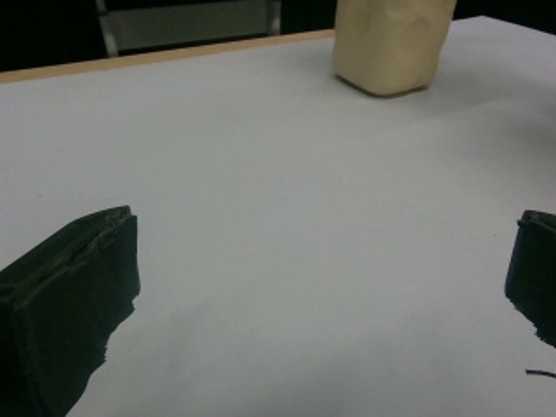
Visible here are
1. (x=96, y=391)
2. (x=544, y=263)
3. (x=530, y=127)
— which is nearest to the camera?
(x=544, y=263)

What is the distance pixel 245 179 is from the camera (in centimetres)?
24.4

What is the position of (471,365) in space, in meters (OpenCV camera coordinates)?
(0.078, 0.064, 0.150)

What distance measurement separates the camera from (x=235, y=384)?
14.3 centimetres

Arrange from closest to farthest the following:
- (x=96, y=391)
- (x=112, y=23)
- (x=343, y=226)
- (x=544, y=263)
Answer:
1. (x=544, y=263)
2. (x=96, y=391)
3. (x=343, y=226)
4. (x=112, y=23)

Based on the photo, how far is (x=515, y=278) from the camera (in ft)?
0.276

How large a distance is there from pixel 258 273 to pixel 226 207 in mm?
53

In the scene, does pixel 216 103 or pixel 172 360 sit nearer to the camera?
pixel 172 360

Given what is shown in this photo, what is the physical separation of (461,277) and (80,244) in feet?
0.570

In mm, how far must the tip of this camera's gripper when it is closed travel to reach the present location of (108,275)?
59

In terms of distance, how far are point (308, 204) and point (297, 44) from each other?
1.038 feet

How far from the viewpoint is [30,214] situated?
0.700ft

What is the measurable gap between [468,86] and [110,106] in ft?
1.123

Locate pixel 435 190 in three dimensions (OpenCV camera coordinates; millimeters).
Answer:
(101, -12, 241)

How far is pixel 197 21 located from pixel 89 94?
5.061 ft

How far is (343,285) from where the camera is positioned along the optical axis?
0.589ft

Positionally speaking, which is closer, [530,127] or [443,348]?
[443,348]

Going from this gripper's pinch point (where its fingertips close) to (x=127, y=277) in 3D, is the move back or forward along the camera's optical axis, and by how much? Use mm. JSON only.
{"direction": "back", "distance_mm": 29}

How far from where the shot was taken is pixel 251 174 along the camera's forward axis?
0.248 m

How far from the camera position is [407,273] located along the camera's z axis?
0.186m

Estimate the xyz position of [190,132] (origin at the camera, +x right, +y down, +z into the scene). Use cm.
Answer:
(-6.7, -5.8, 28.9)

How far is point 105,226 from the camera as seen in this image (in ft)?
0.259

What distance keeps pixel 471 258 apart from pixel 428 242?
0.023 metres

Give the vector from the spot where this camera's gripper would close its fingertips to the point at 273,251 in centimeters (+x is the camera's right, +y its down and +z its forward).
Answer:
(-1.4, 1.5, 8.3)

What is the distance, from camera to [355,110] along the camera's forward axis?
1.072 feet

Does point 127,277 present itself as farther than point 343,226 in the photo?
No

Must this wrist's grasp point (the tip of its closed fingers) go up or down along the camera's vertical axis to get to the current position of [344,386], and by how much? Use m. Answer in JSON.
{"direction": "down", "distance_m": 0.060}
